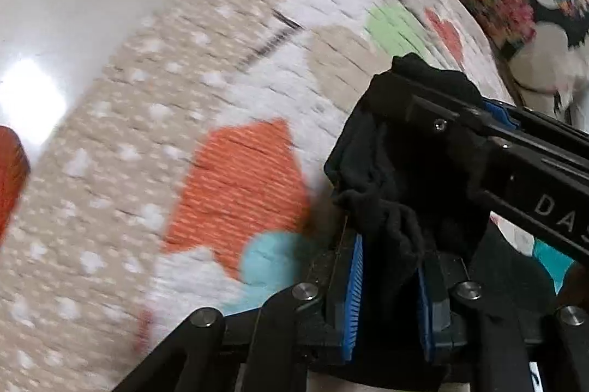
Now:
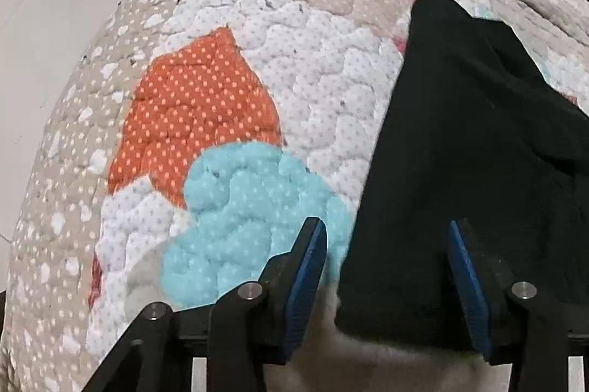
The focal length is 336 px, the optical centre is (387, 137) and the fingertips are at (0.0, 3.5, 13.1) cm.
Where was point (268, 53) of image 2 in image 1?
[315, 157]
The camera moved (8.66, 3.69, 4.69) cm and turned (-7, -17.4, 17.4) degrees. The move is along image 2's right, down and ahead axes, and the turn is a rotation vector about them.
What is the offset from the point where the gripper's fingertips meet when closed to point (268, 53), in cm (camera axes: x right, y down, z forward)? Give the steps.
Same point in image 1: (315, 157)
Lens distortion: small
Corrected for the turn = (315, 157) rotated by (7, 17.4, -17.4) degrees = (420, 121)
Disparity in x = 420 − 268 = 152 px
Pixels from centre = 420 − 387 = 33 px
Depth = (focal length × move right − pixels from centre × move ahead) ÷ disparity = (336 × 8.66 − 33 × 4.69) ÷ 152 = (2909.76 − 154.77) ÷ 152 = 2754.99 ÷ 152 = 18.1 cm
Right of the camera ≈ -6.9 cm
Down from the camera ≈ -4.9 cm
Offset = (right, down, depth) − fingertips = (-6.9, -4.9, 18.1) − (0.0, 3.5, 13.1) = (-6.9, -8.4, 5.0) cm
Would the fingertips close on that exact spot? no
